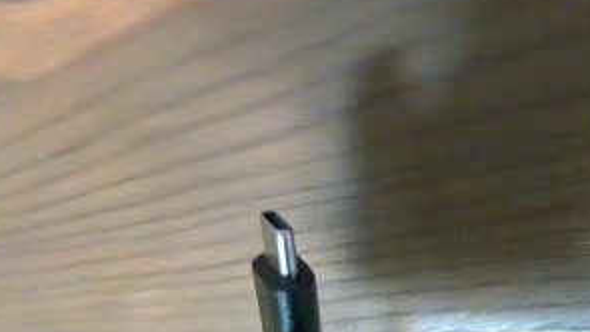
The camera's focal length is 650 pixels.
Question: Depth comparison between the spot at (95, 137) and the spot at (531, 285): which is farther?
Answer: the spot at (95, 137)

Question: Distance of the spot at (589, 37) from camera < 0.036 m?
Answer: no

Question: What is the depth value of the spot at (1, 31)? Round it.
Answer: about 0.14 m

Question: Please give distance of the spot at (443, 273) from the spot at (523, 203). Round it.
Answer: about 0.02 m

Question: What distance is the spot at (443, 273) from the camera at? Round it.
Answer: about 0.10 m

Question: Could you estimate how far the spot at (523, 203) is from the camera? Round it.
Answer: about 0.09 m

